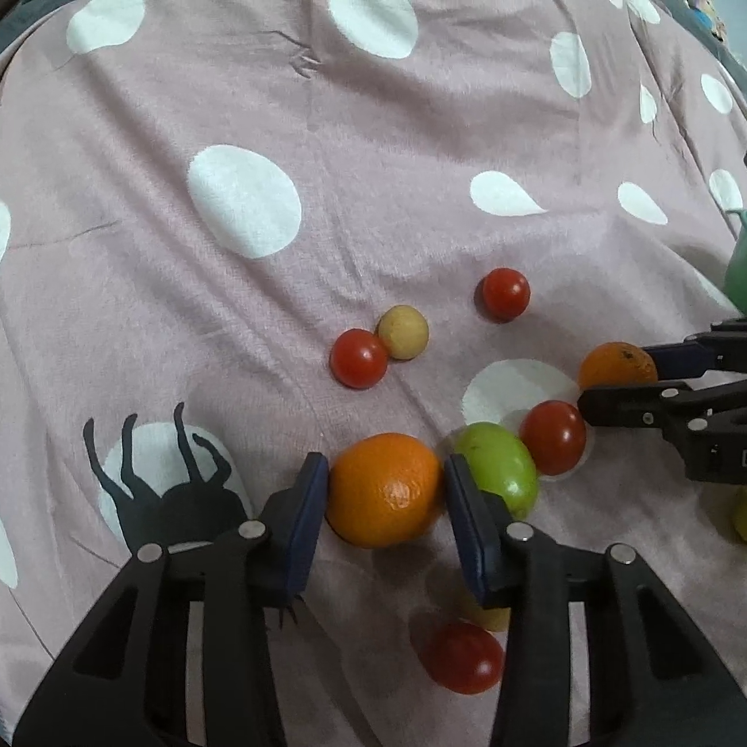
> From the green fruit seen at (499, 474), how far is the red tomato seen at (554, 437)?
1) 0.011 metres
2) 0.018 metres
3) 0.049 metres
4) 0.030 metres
4)
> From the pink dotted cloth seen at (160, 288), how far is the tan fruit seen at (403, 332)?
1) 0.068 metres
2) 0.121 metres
2)
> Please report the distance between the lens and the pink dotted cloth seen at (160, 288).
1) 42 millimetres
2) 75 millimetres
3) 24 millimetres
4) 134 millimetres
4)
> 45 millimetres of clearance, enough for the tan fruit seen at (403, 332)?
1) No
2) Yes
2)
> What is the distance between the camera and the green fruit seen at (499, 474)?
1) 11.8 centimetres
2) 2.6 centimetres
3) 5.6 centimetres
1)
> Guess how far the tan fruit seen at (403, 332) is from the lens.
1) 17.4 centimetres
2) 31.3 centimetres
1)
